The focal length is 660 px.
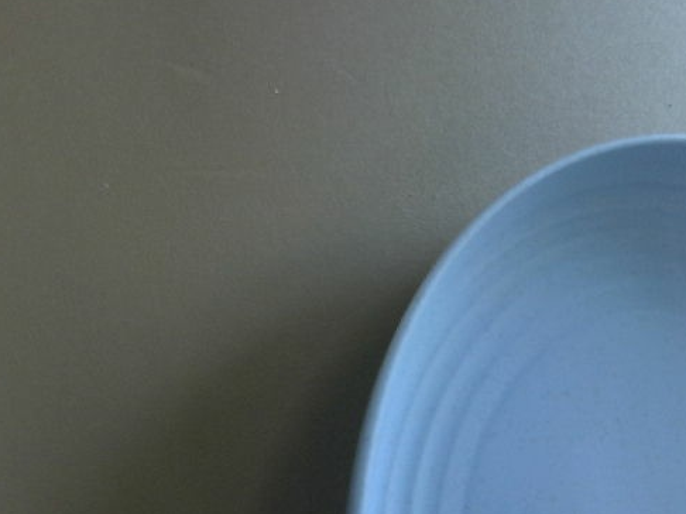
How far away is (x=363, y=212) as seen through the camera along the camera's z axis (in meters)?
0.188

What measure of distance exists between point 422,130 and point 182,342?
0.094 metres

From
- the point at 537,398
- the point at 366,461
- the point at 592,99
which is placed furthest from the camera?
the point at 592,99

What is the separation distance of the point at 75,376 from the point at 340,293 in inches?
2.82

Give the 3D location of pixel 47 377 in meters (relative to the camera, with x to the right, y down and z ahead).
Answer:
(-0.070, 0.029, 0.153)

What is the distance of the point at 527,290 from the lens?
189mm

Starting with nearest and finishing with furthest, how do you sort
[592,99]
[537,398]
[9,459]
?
[9,459] → [537,398] → [592,99]

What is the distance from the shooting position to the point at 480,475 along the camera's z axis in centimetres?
18.2

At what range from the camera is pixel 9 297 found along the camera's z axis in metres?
0.152

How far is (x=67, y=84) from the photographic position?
163mm

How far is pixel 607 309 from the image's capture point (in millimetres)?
202

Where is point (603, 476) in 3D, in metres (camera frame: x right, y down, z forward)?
(0.074, 0.063, 0.195)

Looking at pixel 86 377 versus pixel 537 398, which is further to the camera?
pixel 537 398

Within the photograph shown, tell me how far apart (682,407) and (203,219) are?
15.4 centimetres

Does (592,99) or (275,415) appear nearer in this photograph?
(275,415)

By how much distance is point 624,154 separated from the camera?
0.188 metres

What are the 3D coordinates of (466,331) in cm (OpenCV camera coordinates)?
(3.3, 2.0, 18.1)

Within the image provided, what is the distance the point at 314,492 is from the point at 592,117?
0.487 ft

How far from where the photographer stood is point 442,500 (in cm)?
17.6

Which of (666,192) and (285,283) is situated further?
(666,192)

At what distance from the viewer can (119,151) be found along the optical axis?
0.166 metres

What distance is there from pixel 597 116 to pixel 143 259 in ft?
0.508
